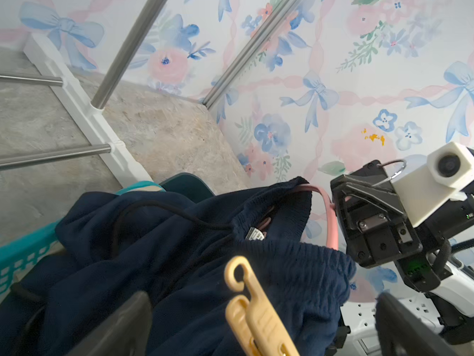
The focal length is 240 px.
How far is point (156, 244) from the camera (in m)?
0.258
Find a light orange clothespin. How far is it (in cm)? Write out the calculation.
Location: (254, 321)
Opposite edges: (235, 336), (276, 313)
Apparent span = sqrt((276 - 235)^2 + (336 - 313)^2) = 47 px
True span ≈ 2.1 cm
Distance from the camera = focal length * true span / apparent span = 240 * 2.1 / 47 = 10.7 cm
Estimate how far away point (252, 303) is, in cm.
10.8
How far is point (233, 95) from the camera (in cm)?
95.4
